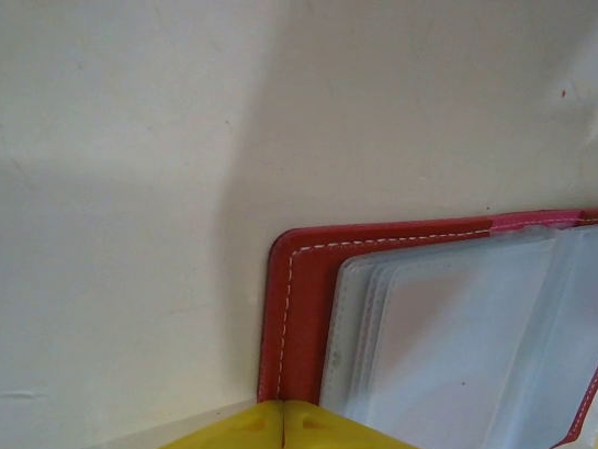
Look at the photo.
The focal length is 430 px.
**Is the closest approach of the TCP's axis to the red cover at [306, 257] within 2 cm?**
no

